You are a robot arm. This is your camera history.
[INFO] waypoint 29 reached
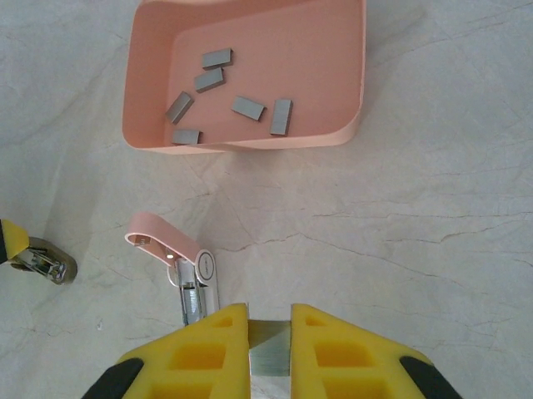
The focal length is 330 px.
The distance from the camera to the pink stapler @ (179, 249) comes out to 8.7 inches.
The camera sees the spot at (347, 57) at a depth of 9.2 inches.
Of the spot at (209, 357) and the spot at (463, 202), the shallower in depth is the spot at (209, 357).
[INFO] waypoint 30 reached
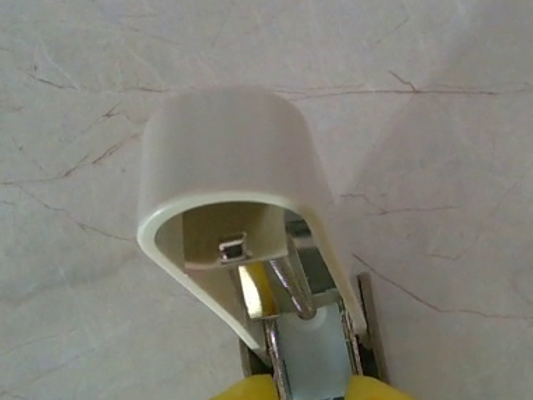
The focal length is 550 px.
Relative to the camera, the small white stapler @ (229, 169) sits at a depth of 2.3 inches.
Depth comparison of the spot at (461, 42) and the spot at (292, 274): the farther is the spot at (461, 42).
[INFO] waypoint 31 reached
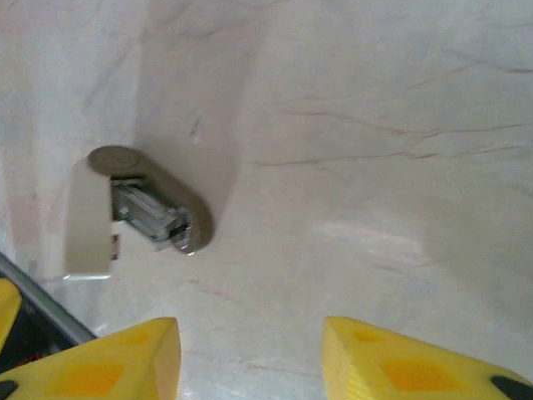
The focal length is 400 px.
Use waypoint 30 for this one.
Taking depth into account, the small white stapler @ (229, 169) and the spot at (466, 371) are 3.4 inches apart.
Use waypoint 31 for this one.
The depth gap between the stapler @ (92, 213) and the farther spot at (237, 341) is 1.2 inches.
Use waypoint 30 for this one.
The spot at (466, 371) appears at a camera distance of 4.7 inches.
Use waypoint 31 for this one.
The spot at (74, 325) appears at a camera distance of 12.5 inches.
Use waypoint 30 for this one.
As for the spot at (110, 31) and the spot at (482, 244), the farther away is the spot at (110, 31).
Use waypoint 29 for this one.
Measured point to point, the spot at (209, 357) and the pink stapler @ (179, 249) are 6.2 inches apart.
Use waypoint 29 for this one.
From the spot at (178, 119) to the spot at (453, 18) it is 8.5 inches.
